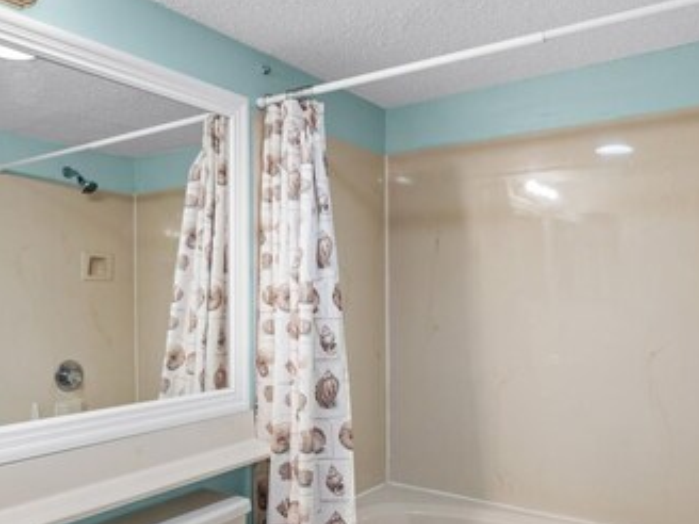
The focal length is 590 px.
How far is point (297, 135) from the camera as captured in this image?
2080 millimetres

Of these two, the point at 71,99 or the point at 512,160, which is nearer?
the point at 71,99

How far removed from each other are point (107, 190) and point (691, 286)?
2052mm

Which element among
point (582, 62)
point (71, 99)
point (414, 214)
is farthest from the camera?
point (414, 214)

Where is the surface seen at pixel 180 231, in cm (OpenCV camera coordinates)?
(-57, -10, 196)

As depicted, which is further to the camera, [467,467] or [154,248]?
[467,467]

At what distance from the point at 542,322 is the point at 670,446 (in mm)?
658

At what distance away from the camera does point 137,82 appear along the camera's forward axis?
1.78 m

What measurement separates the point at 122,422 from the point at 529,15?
1.81 meters

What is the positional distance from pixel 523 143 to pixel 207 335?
155 cm

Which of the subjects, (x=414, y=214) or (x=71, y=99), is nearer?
(x=71, y=99)

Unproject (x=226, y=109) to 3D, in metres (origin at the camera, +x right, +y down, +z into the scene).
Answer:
(-0.42, -0.52, 2.06)

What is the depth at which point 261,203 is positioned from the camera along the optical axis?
84.2 inches

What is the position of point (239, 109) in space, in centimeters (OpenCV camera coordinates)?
(-39, -53, 212)

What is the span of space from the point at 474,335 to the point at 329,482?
102 centimetres

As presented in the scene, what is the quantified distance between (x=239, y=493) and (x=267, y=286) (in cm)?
75

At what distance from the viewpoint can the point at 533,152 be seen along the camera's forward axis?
8.33 ft

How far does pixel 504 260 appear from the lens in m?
2.59

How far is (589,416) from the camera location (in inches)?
92.5

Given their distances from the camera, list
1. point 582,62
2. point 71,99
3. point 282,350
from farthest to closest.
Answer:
point 582,62 > point 282,350 > point 71,99

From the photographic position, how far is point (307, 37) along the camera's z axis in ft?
7.01

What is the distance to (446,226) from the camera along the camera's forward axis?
9.06 feet

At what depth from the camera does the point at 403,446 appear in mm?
2813
